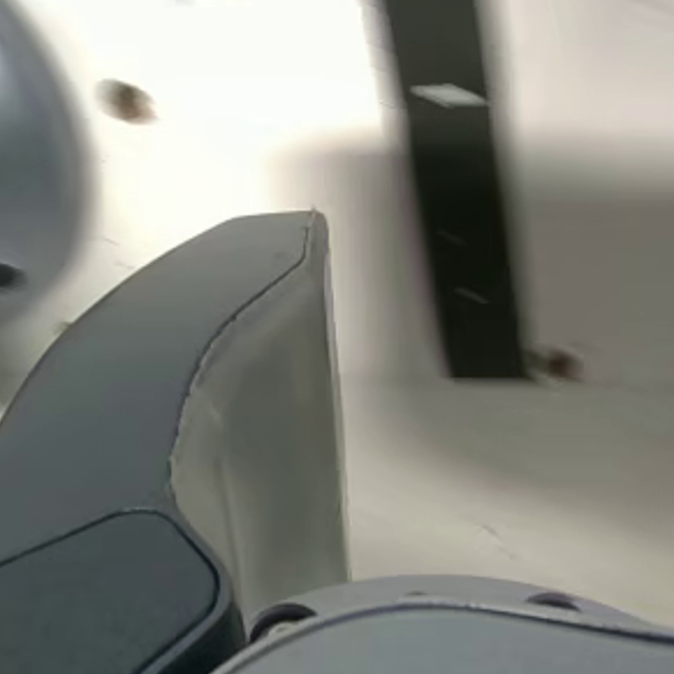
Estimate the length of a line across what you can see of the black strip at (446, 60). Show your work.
Actual size ≈ 1.6 cm
Endpoints: (395, 68), (484, 56)
Size in pixels = √((484 − 395)² + (68 − 56)²) = 90 px
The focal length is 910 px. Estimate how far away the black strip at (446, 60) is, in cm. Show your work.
Distance = focal length × actual size / size in pixels = 910 × 1.6 / 90 = 16.2 cm
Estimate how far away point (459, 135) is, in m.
0.164
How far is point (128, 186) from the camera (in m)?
0.190
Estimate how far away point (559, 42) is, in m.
0.149
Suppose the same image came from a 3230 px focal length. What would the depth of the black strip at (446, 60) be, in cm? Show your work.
Distance = focal length × actual size / size in pixels = 3230 × 1.6 / 90 = 57.4 cm
